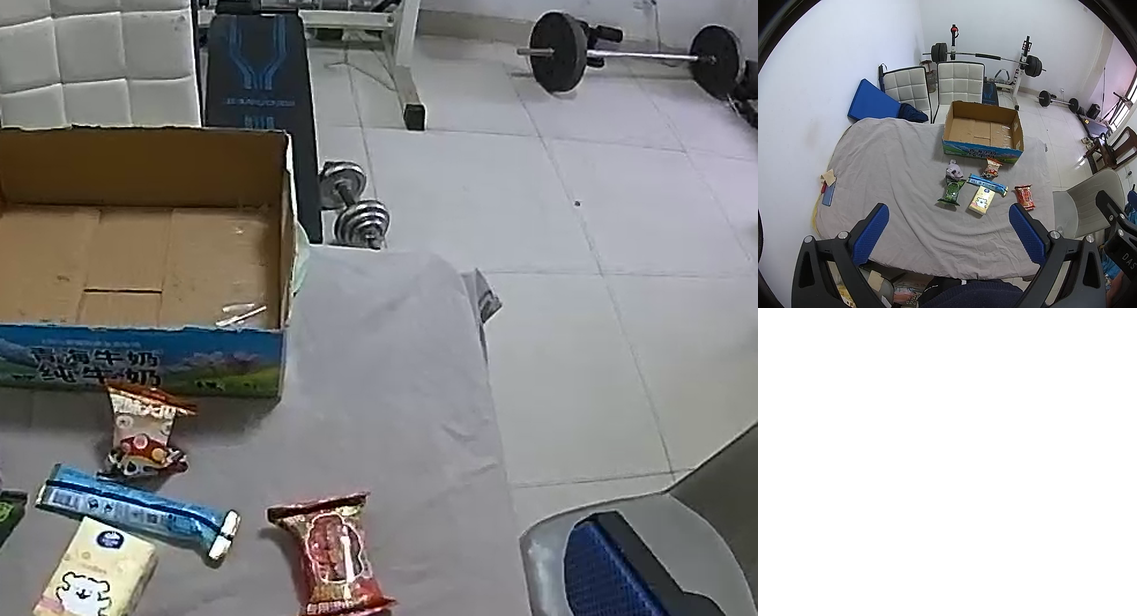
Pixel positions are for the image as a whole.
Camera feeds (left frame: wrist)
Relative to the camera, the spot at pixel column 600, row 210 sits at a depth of 1973mm.
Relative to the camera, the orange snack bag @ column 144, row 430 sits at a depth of 528mm.
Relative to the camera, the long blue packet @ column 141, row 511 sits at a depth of 521mm.
